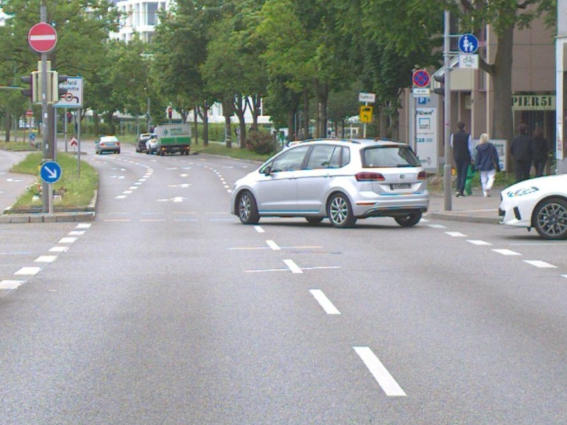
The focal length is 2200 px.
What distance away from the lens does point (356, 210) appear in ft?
127

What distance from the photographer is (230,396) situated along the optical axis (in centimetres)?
1311

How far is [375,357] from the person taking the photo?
15556 millimetres

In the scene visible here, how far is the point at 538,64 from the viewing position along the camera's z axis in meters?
74.6

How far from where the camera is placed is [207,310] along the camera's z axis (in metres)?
19.3

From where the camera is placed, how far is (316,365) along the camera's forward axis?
14950mm

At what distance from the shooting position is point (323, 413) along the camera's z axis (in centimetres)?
1233

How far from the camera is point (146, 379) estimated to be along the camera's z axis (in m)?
13.9
